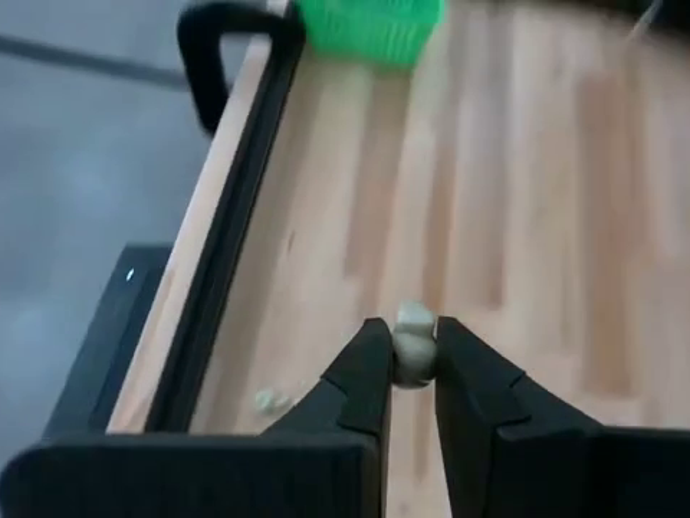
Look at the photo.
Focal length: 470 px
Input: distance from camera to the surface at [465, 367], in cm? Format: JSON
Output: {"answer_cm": 7.8}
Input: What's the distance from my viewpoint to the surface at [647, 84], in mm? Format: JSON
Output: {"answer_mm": 414}
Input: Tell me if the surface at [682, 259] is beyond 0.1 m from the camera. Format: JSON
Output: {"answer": true}
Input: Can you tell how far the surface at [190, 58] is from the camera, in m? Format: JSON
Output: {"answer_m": 0.387}
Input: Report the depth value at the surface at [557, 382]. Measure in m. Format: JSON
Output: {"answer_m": 0.295}
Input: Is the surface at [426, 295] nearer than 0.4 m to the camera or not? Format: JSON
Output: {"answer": true}
